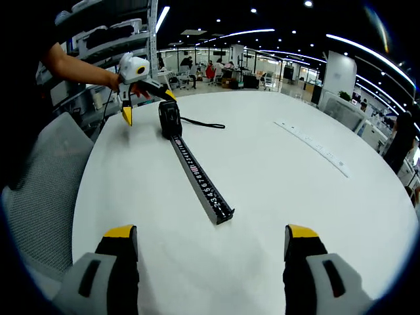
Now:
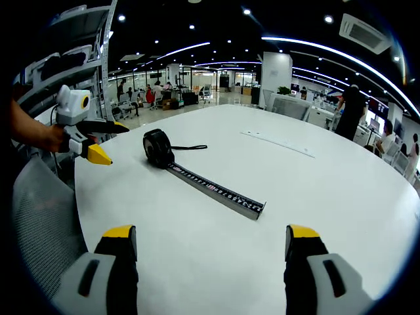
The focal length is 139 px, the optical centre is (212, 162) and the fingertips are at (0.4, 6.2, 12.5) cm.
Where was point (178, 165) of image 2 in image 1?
[182, 138]
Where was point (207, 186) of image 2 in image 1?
[191, 166]
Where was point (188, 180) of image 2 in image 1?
[180, 156]
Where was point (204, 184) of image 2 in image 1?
[190, 163]
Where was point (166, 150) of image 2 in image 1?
[173, 121]
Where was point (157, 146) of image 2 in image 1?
[165, 115]
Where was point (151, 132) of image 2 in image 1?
[164, 102]
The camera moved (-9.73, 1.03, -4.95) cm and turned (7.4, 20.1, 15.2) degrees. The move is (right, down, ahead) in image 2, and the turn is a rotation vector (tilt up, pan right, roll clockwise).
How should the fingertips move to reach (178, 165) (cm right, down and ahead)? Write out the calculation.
Same point in image 1: (182, 138)
Lens distortion: small
With the camera's turn undone = (182, 138) rotated by (-7.4, -20.1, -15.2) degrees = (122, 171)
Parallax in x = 122 − 178 = -56 px
Pixels from centre = 122 − 212 = -90 px
Depth = (focal length × move right − pixels from centre × move ahead) ÷ parallax = (139 × (-9.73) − (-90) × (-4.95)) ÷ (-56) = (-1352.47 − 445.5) ÷ (-56) = -1797.97 ÷ (-56) = 32.1 cm
Right of the camera = (x − centre x) × depth ÷ focal length = (178 − 212) × 32.1 ÷ 139 = -7.9 cm
Down from the camera = (y − centre y) × depth ÷ focal length = (165 − 162) × 32.1 ÷ 139 = 0.7 cm
From the fingertips = (right, down, depth) − fingertips = (-7.9, 0.7, 32.1) − (0.4, 6.2, 12.5) = (-8.3, -5.5, 19.6) cm
Would the fingertips close on that exact spot? no
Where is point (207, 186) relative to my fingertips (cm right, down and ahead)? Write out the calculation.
Same point in image 1: (191, 166)
Lens distortion: small
With the camera's turn undone = (191, 166) rotated by (-7.4, -20.1, -15.2) degrees = (140, 199)
Parallax in x = 140 − 207 = -67 px
Pixels from centre = 140 − 212 = -72 px
Depth = (focal length × move right − pixels from centre × move ahead) ÷ parallax = (139 × (-9.73) − (-72) × (-4.95)) ÷ (-67) = (-1352.47 − 356.4) ÷ (-67) = -1708.87 ÷ (-67) = 25.5 cm
Right of the camera = (x − centre x) × depth ÷ focal length = (207 − 212) × 25.5 ÷ 139 = -0.9 cm
Down from the camera = (y − centre y) × depth ÷ focal length = (186 − 162) × 25.5 ÷ 139 = 4.4 cm
From the fingertips = (right, down, depth) − fingertips = (-0.9, 4.4, 25.5) − (0.4, 6.2, 12.5) = (-1.3, -1.8, 13.0) cm
Would the fingertips close on that exact spot? no
